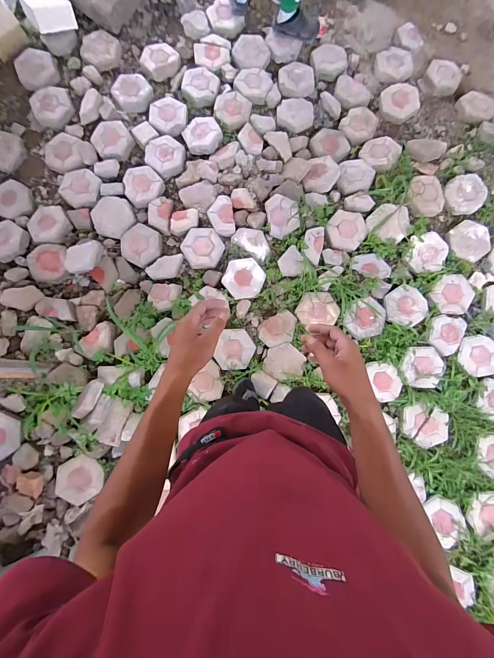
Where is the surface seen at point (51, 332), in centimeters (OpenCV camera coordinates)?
(-96.1, 1.6, 148.6)

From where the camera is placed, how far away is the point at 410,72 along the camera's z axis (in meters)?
1.689

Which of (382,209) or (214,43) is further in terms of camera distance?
(214,43)

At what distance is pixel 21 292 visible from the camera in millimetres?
1524

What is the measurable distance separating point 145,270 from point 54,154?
0.831m

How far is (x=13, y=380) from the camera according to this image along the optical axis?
1457 millimetres

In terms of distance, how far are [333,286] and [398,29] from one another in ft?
5.182

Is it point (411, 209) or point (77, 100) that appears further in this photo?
point (77, 100)

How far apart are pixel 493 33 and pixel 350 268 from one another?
1.762m

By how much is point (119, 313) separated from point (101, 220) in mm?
521

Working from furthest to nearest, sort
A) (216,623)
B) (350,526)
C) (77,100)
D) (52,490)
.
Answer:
(77,100) → (52,490) → (350,526) → (216,623)

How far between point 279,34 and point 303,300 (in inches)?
61.46

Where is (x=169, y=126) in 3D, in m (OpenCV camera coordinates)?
(-0.426, -1.113, 1.679)

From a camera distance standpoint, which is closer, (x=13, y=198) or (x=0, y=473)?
(x=0, y=473)

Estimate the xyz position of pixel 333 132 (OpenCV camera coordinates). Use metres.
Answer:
(0.480, -1.083, 1.663)

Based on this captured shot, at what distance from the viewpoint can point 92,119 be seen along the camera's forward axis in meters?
1.707

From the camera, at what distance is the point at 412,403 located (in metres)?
1.415

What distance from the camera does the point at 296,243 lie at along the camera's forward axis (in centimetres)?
153.5

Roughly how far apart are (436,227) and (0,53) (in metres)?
2.614

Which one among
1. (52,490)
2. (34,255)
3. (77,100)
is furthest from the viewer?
(77,100)

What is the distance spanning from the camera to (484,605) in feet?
4.227

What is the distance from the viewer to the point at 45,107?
5.554 feet

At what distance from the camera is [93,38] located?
1.776m
